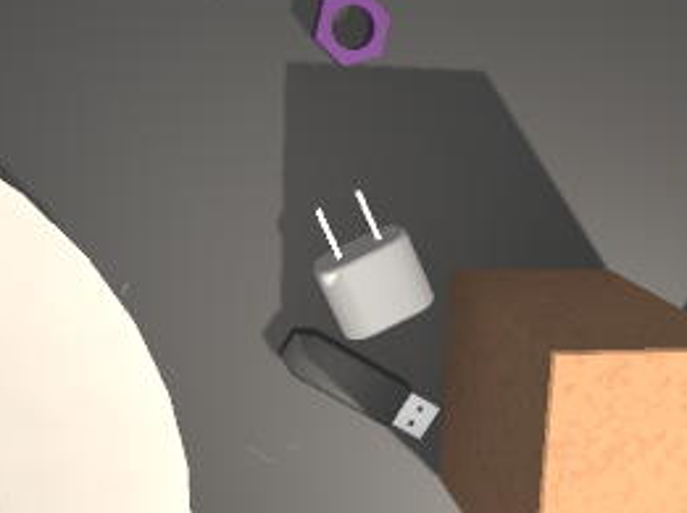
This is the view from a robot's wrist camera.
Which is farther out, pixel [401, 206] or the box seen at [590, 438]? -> pixel [401, 206]
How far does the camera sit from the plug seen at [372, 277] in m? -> 0.323
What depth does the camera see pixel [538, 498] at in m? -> 0.272
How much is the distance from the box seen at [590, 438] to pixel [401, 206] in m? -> 0.105
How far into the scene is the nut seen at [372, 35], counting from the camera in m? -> 0.323
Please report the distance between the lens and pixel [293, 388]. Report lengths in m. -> 0.350
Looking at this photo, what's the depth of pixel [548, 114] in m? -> 0.346
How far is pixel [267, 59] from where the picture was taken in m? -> 0.328
